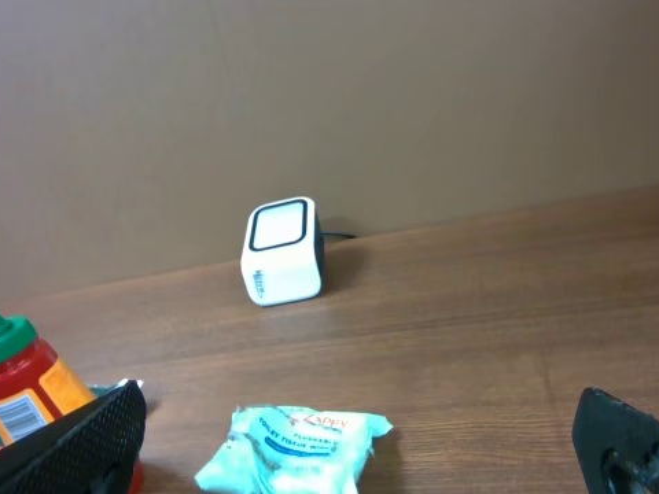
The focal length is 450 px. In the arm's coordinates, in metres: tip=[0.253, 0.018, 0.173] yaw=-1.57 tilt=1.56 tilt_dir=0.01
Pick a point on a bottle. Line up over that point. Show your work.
Bottle: pixel (29, 390)
Spot straight below the gripper: below the image
Error right in the image ≈ -0.222 m
Error up in the image ≈ 0.130 m
Image right, in the arm's axes = (cos(yaw), sin(yaw)) = (cos(-1.57), sin(-1.57)) = (0.001, -1.000)
Image up, in the arm's axes = (-sin(yaw), cos(yaw)) = (1.000, 0.001)
Move = error right × image right + error up × image up = -0.222 × (0.001, -1.000) + 0.130 × (1.000, 0.001) = (0.130, 0.222) m
New position = tip + move = (0.253, 0.018) + (0.130, 0.222) = (0.383, 0.240) m
Distance to move = √(0.130² + 0.222²) = 0.257 m
Lined up before moving (within 0.02 m)? 0.257 ≥ 0.02, so no
